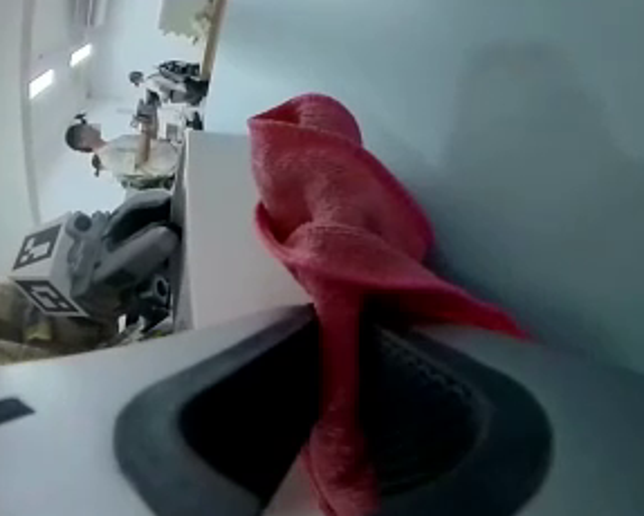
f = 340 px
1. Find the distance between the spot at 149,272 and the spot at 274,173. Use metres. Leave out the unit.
0.244
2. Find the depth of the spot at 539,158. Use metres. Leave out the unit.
0.089
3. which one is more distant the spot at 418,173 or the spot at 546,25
spot at 418,173
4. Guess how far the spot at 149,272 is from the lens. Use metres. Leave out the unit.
0.308
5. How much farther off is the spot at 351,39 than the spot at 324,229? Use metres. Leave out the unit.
0.073
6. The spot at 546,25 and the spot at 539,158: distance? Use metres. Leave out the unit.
0.043
